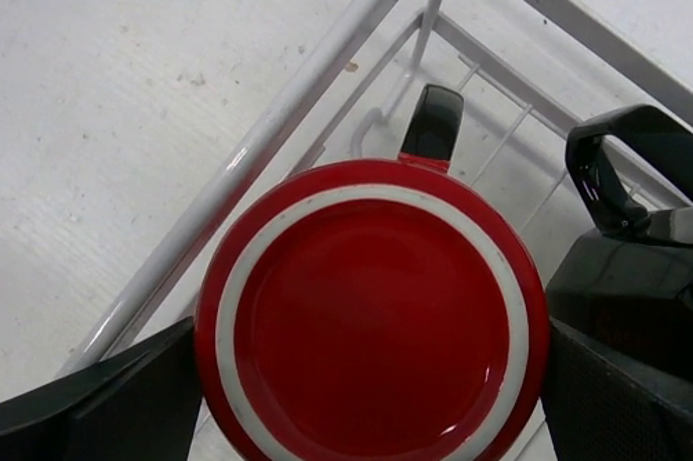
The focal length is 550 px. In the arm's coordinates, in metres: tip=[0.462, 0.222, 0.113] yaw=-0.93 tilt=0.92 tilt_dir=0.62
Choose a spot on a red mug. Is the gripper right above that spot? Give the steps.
Red mug: at (374, 331)
Going straight down, the gripper lands at: (366, 308)
Error right in the image ≈ 0.001 m
Error up in the image ≈ -0.002 m
Image right, in the arm's axes = (cos(yaw), sin(yaw)) = (cos(-0.93), sin(-0.93)) = (0.598, -0.802)
Image up, in the arm's axes = (-sin(yaw), cos(yaw)) = (0.802, 0.598)
Move = error right * image right + error up * image up = 0.001 * (0.598, -0.802) + (-0.002) * (0.802, 0.598) = (-0.001, -0.002) m
New position = tip + move = (0.462, 0.222) + (-0.001, -0.002) = (0.461, 0.220) m
Distance to move = sqrt((-0.001)^2 + (-0.002)^2) = 0.002 m
Lined up (within 0.02 m)? 0.002 < 0.02, so yes
